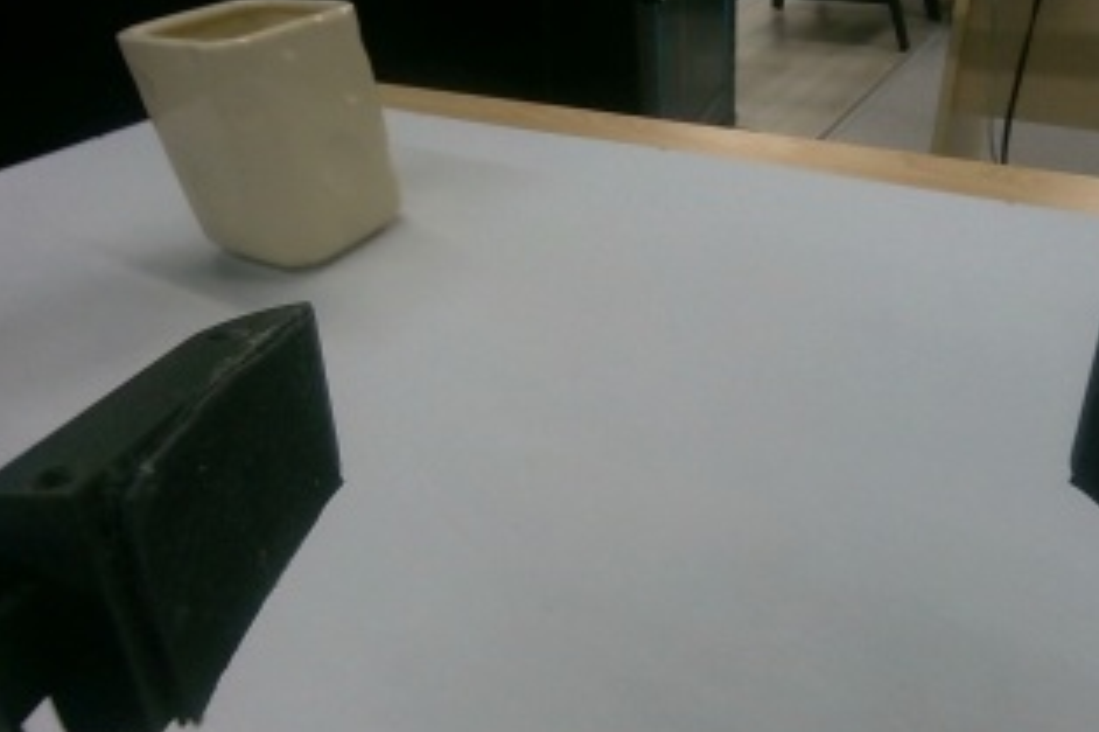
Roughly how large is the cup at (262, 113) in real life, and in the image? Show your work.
Real span ≈ 13.8 cm
Edges: (229, 1), (306, 263)
Span in pixels = √((306 − 229)² + (263 − 1)²) = 273 px
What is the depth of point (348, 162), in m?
0.362
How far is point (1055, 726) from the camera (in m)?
0.173
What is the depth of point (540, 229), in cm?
39.7
